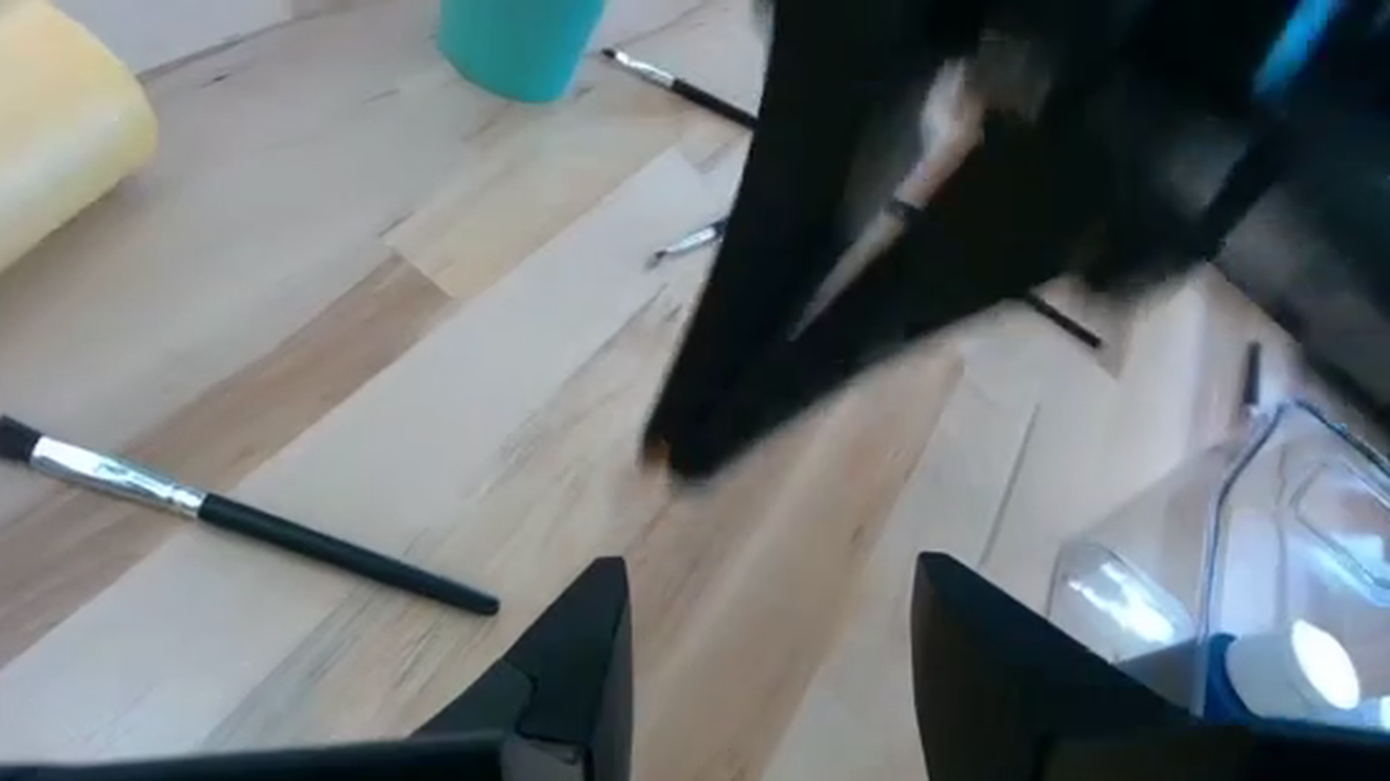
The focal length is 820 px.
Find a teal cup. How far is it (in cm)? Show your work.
Pixel: (512, 41)
Edge pixels: (444, 51), (582, 51)
Size in the image = 582 - 444 = 138 px
Actual size ≈ 5.8 cm
Depth = focal length * actual size / size in the image = 820 * 5.8 / 138 = 34.5 cm
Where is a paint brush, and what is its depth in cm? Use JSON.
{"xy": [18, 444], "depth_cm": 20.5}
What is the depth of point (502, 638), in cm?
23.9
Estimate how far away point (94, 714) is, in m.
0.19
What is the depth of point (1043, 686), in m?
0.07
